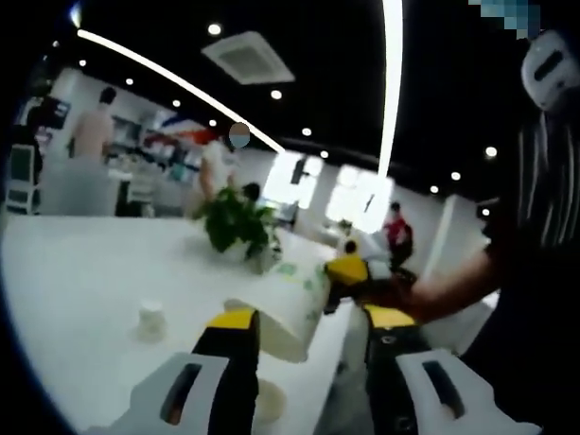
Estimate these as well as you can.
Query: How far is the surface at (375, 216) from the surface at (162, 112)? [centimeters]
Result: I get 615.2 centimeters.
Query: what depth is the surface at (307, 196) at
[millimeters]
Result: Maybe 5499 millimeters.
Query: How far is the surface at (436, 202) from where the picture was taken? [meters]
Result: The surface at (436, 202) sits about 4.276 meters away.
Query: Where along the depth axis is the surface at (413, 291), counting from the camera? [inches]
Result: Somewhere near 9.2 inches.
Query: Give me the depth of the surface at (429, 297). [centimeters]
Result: I'd say 23.9 centimeters.
